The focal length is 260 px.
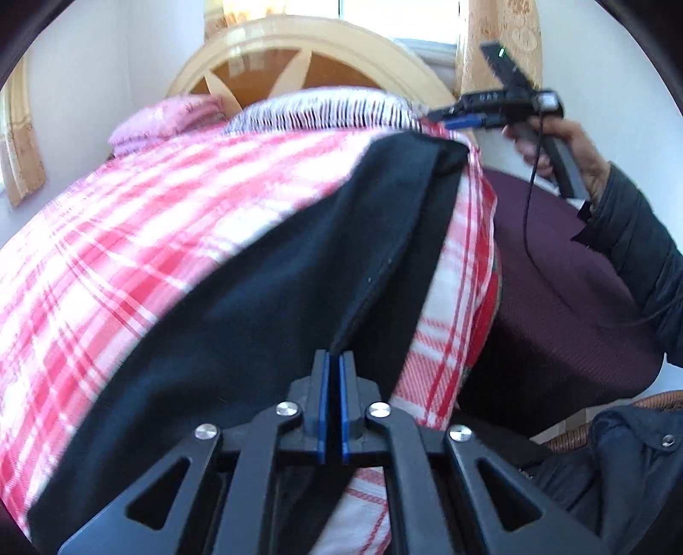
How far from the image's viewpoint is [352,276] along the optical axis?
6.90 inches

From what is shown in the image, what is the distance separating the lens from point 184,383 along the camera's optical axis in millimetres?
133

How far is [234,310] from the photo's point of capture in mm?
166

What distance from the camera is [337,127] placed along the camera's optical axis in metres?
0.616

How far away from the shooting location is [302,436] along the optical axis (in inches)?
2.73

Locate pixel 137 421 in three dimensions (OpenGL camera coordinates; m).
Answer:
(-0.121, -0.080, -0.112)

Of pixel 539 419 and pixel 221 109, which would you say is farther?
pixel 221 109

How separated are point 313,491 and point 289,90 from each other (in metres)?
1.252

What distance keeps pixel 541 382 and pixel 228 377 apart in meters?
0.244

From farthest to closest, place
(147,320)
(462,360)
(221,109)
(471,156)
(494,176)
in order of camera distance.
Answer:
(221,109) → (494,176) → (471,156) → (147,320) → (462,360)

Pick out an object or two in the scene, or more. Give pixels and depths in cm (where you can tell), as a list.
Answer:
- dark floor covering [568,308]
- pants [273,325]: 15.7 cm

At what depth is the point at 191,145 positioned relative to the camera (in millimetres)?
634

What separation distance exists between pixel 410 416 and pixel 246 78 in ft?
4.571

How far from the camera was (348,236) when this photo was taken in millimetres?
197

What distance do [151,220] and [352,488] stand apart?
0.404m

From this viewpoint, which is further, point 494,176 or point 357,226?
point 494,176

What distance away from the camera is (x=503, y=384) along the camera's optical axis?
0.186m

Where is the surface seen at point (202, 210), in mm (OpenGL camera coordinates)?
(-173, 106, -303)
